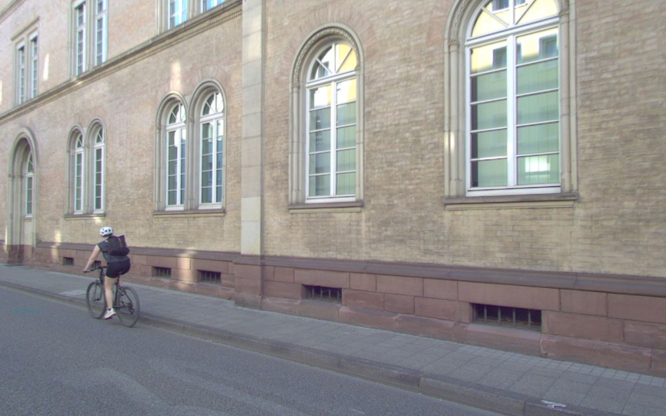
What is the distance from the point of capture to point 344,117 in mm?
8597

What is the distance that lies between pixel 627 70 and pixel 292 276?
5262 millimetres

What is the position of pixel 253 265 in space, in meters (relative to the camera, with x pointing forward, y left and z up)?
(8.63, 1.41, -0.99)

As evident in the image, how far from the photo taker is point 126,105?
1266 cm

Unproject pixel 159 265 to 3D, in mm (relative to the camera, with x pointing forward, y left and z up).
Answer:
(11190, 4079, -1321)

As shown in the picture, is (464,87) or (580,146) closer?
(580,146)

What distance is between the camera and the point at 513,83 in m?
6.38

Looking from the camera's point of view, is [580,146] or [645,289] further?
[580,146]

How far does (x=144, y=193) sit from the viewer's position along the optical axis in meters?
12.0

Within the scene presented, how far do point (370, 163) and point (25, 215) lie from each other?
17.0 m

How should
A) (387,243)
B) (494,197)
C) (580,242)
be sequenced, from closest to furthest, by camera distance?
(580,242) < (494,197) < (387,243)

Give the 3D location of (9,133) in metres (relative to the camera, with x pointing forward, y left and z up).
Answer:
(18.70, 13.02, 2.91)

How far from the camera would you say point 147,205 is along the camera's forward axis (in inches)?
467

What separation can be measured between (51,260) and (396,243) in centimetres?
1314

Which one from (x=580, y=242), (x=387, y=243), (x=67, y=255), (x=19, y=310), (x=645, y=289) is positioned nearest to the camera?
(x=645, y=289)

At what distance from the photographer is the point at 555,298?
5.68 metres

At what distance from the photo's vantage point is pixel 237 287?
8.93 meters

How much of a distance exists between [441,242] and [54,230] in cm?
1382

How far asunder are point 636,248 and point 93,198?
13.6 m

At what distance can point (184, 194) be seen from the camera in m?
10.8

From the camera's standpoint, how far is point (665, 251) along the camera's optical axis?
5.19 metres

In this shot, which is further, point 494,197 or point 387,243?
point 387,243

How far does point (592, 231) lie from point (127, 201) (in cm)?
1072
